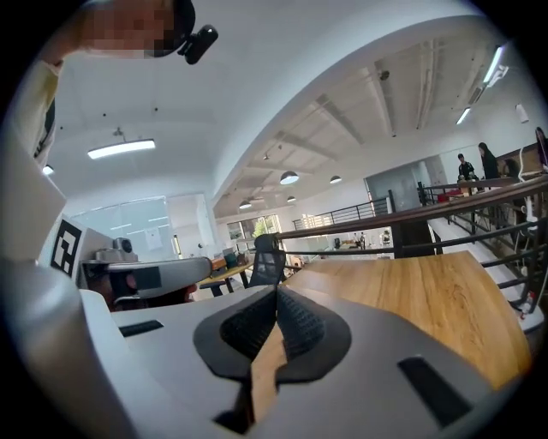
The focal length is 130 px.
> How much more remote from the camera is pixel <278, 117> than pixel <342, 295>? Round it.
Approx. 0.7 metres.
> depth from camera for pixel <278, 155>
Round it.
Approx. 4.7 metres.
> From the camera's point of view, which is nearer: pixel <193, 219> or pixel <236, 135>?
Pixel <236, 135>.
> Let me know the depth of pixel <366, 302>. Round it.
Approx. 0.4 metres.
